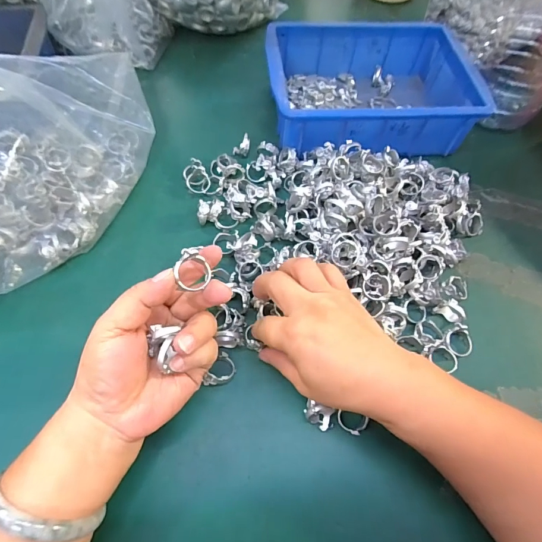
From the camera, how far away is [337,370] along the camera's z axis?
22.9cm

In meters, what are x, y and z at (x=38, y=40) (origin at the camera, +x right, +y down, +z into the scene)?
(-0.267, -0.265, 0.402)

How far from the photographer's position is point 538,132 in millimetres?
464

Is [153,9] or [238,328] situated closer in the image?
[238,328]

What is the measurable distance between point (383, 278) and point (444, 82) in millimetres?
314

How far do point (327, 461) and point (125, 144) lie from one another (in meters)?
0.381

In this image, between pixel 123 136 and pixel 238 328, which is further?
pixel 123 136

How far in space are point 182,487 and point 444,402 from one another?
192mm

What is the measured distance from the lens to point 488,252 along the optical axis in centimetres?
38.1

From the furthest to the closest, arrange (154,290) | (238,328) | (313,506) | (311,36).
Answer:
(311,36) → (238,328) → (313,506) → (154,290)

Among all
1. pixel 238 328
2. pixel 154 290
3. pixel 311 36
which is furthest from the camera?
pixel 311 36

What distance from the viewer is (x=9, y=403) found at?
28.7 cm

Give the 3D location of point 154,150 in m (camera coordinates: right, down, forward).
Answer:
(-0.138, -0.143, 0.413)

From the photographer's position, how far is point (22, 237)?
1.058 feet

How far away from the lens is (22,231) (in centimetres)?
32.2

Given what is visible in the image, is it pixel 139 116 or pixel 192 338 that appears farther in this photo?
pixel 139 116

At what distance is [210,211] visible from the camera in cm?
35.9

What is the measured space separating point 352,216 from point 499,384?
202 millimetres

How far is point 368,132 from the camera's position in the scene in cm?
39.8

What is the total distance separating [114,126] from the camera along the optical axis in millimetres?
390

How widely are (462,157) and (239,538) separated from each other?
0.474 metres

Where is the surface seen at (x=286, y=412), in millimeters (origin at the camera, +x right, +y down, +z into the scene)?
(13, 116, 288)

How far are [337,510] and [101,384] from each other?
0.628ft
